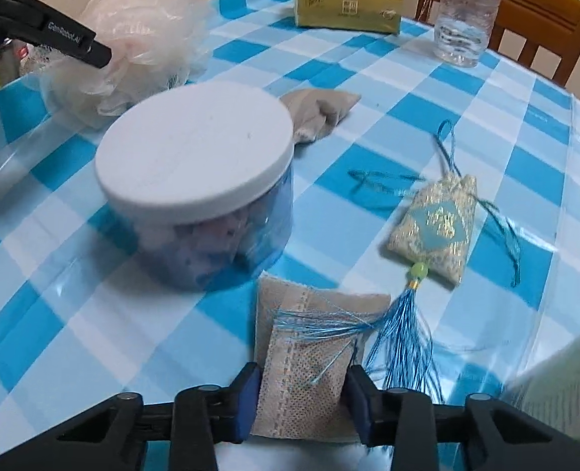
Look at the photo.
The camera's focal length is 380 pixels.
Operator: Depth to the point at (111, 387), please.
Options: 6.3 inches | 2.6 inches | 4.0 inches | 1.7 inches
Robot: 6.3 inches
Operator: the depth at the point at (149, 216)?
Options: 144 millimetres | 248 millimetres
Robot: 144 millimetres
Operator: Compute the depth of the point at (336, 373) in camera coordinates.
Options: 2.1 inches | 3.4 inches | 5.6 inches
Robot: 5.6 inches
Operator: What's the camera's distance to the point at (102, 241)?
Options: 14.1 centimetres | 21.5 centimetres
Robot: 21.5 centimetres
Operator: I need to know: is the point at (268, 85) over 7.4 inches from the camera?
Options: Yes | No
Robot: Yes
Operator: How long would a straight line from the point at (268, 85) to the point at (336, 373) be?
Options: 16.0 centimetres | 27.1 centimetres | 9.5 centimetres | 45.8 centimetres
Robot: 27.1 centimetres
